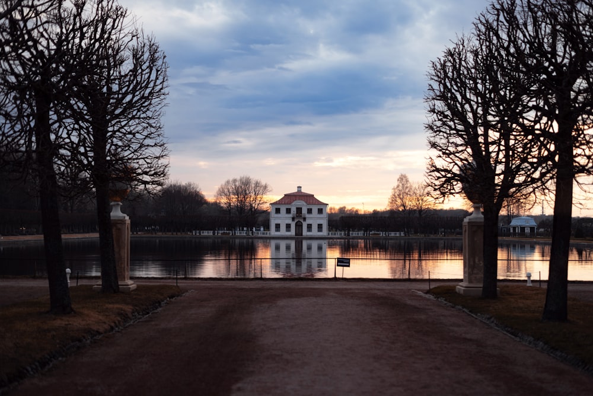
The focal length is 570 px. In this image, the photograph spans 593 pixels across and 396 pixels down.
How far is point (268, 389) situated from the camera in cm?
837

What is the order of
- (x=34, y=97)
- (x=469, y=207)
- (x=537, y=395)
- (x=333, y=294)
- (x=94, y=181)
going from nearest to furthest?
(x=537, y=395), (x=34, y=97), (x=94, y=181), (x=333, y=294), (x=469, y=207)

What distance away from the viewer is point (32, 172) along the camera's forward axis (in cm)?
1280

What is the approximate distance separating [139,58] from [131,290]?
7568 mm

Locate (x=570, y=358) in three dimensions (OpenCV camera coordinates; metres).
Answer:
(5.05, 2.95, 10.43)

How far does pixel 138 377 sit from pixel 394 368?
167 inches

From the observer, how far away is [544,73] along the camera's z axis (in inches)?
511

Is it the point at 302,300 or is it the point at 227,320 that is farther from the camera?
the point at 302,300

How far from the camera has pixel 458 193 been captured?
1794 cm

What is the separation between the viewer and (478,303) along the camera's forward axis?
1725cm

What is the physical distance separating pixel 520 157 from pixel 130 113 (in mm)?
10785

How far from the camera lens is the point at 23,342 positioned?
1045 centimetres

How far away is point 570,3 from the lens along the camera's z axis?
1170 cm

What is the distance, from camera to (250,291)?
2120cm

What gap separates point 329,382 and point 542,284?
20.2 metres

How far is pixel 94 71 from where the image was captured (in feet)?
45.0

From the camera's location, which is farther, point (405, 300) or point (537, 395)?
point (405, 300)

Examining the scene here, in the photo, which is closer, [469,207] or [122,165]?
[122,165]

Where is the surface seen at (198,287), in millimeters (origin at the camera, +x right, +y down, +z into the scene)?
(-3891, 3560, 22609)

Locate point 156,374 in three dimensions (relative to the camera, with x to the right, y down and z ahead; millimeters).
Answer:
(-2275, 2874, 9234)

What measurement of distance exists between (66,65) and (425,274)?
1071 inches

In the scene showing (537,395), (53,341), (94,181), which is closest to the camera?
(537,395)

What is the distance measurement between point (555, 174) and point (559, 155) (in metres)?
0.42
